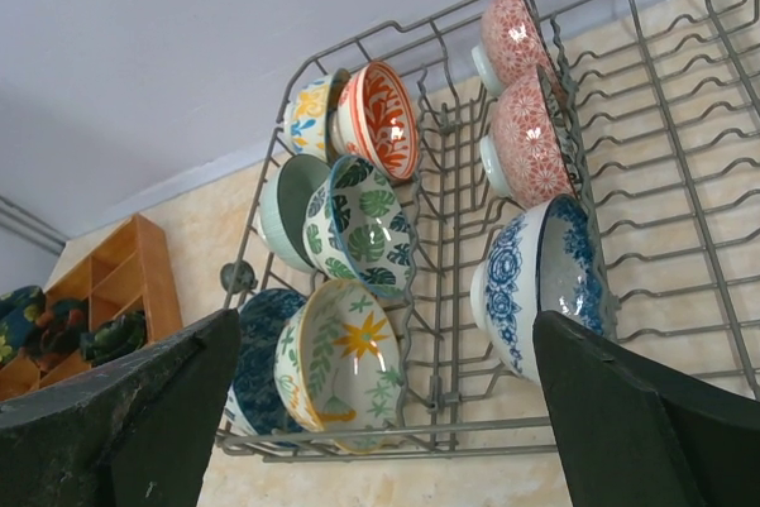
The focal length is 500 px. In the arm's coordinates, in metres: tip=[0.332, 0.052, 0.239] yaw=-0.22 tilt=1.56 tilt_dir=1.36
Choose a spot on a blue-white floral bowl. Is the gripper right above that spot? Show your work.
Blue-white floral bowl: at (535, 271)
Where the gripper would land: (564, 487)
Gap right in the image ≈ 0.031 m (measured in the arm's xy plane; from this camera angle, the point appears left of the landing spot)
Gap up in the image ≈ 0.069 m
Image right, in the arm's axes = (cos(yaw), sin(yaw)) = (cos(-0.22), sin(-0.22)) = (0.976, -0.218)
Image up, in the arm's axes = (-sin(yaw), cos(yaw)) = (0.218, 0.976)
Move = gap right × image right + gap up × image up = 0.031 × (0.976, -0.218) + 0.069 × (0.218, 0.976) = (0.045, 0.061) m
Goal = tip + move = (0.332, 0.052) + (0.045, 0.061) = (0.377, 0.113) m
Distance to move = √(0.045² + 0.061²) = 0.076 m
Lined up (within 0.02 m)? 0.076 ≥ 0.02, so no
